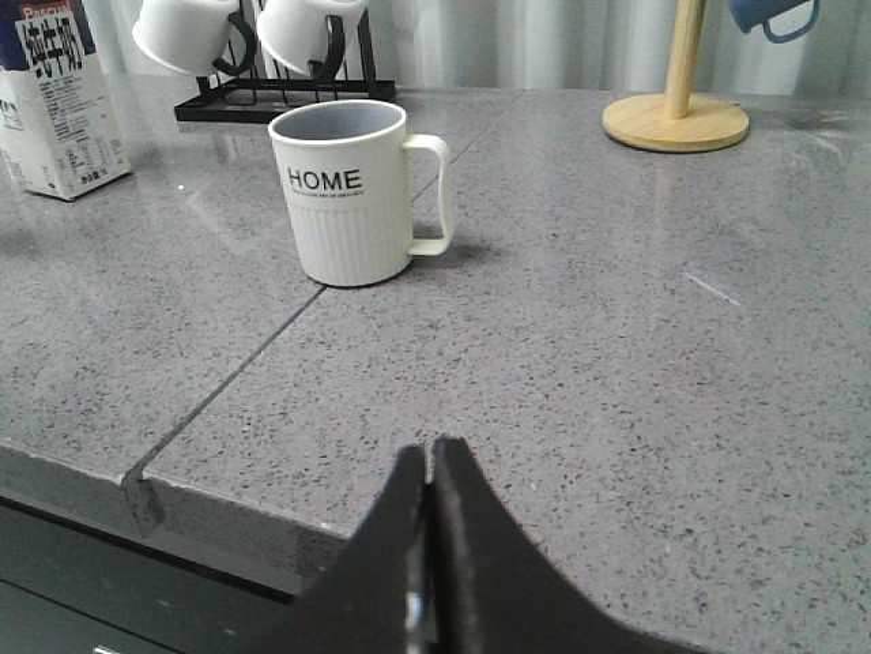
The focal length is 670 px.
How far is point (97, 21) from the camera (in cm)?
99.3
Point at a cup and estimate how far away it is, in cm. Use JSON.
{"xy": [343, 149], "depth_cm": 36.8}
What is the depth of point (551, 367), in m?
0.346
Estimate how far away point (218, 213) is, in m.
0.540
